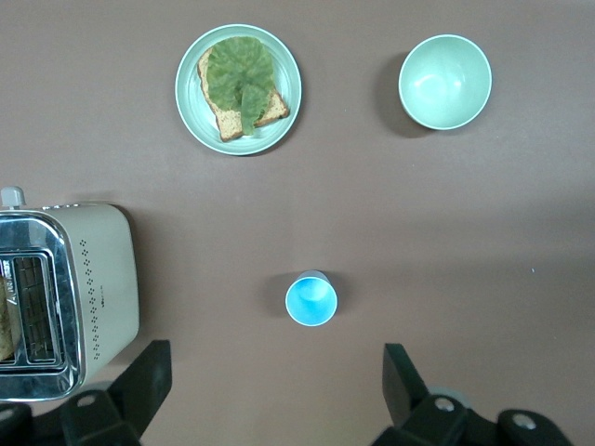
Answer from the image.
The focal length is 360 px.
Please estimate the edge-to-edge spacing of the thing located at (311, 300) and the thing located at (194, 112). 7.9 inches
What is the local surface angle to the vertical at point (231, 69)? 89 degrees
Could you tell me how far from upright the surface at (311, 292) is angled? 84 degrees
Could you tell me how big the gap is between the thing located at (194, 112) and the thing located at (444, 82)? 5.8 inches
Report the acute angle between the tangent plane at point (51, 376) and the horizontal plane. 3 degrees
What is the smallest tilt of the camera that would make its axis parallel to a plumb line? 7 degrees
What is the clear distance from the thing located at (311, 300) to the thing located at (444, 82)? 10.8 inches
